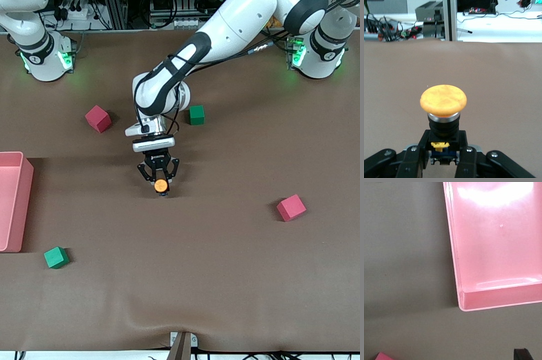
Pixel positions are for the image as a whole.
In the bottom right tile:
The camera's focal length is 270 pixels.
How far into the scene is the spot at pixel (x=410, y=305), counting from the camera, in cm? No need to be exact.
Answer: 67 centimetres
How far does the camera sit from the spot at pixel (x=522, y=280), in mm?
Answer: 652 millimetres
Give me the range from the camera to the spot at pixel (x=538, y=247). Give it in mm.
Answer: 635 millimetres
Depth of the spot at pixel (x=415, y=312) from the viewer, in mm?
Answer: 673 millimetres
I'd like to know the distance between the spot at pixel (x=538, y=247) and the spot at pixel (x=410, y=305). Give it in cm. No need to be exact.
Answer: 34 centimetres
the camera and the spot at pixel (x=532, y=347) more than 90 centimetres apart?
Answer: no
